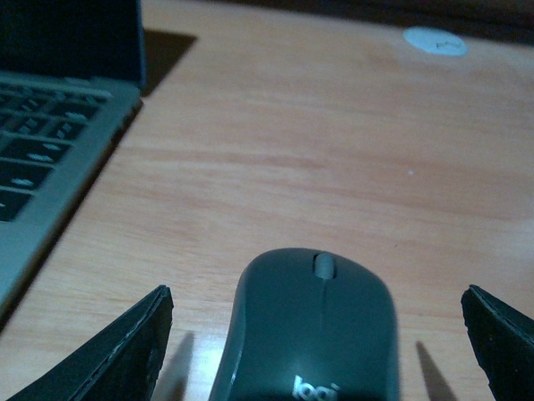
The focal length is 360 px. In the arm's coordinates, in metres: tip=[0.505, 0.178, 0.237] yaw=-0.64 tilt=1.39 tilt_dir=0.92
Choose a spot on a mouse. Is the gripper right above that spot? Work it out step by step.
Mouse: at (308, 350)
Spot straight below the gripper: (309, 313)
Gap right in the image ≈ 0.000 m
Gap up in the image ≈ -0.011 m
Image right, in the arm's axes = (cos(yaw), sin(yaw)) = (cos(-0.64), sin(-0.64)) = (0.802, -0.597)
Image up, in the arm's axes = (-sin(yaw), cos(yaw)) = (0.597, 0.802)
Move = gap right × image right + gap up × image up = 0.000 × (0.802, -0.597) + (-0.011) × (0.597, 0.802) = (-0.007, -0.009) m
Goal = tip + move = (0.505, 0.178) + (-0.007, -0.009) = (0.498, 0.169) m
Length of the move = √((-0.007)² + (-0.009)²) = 0.011 m
Lined up (within 0.02 m)? 0.011 < 0.02, so yes
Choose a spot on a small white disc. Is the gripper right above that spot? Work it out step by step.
Small white disc: at (434, 41)
Spot straight below the gripper: (309, 313)
Gap right in the image ≈ 0.162 m
Gap up in the image ≈ 0.377 m
Image right, in the arm's axes = (cos(yaw), sin(yaw)) = (cos(-0.64), sin(-0.64)) = (0.802, -0.597)
Image up, in the arm's axes = (-sin(yaw), cos(yaw)) = (0.597, 0.802)
Move = gap right × image right + gap up × image up = 0.162 × (0.802, -0.597) + 0.377 × (0.597, 0.802) = (0.355, 0.206) m
Goal = tip + move = (0.505, 0.178) + (0.355, 0.206) = (0.860, 0.384) m
Length of the move = √(0.355² + 0.206²) = 0.410 m
Lined up (within 0.02 m)? 0.410 ≥ 0.02, so no
